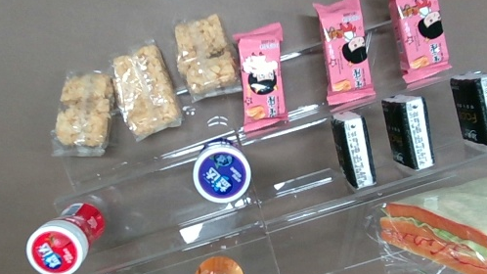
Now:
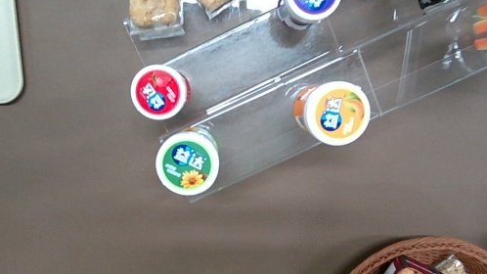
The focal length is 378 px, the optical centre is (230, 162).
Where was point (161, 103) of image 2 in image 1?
[58, 262]
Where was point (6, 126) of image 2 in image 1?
out of view
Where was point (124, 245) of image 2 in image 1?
out of view
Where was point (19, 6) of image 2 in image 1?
out of view
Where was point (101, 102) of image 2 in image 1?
[24, 201]
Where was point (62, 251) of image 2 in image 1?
out of view
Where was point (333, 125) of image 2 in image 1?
out of view
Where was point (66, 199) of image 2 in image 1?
out of view
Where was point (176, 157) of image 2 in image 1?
out of view
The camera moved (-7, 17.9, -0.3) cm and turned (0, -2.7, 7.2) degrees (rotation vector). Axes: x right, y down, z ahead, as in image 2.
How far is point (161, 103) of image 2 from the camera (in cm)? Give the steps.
In image 1: (58, 262)
Lens distortion: small
Without the rotation = (58, 262) rotated by (0, 2.7, -7.2) degrees = (93, 279)
Shift in y = 279 - 103 = 176 px
Pixels from centre = 279 - 162 = 117 px
Depth = (focal length · move down - pixels from centre · move ahead) / shift = (378 · 17.9 - 117 · (-0.3)) / 176 = (6766.2 - (-35.1)) / 176 = 6801.3 / 176 = 38.6 cm
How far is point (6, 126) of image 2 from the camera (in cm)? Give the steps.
In image 1: out of view, so can't triangulate
Estimated depth ≈ 55.4 cm
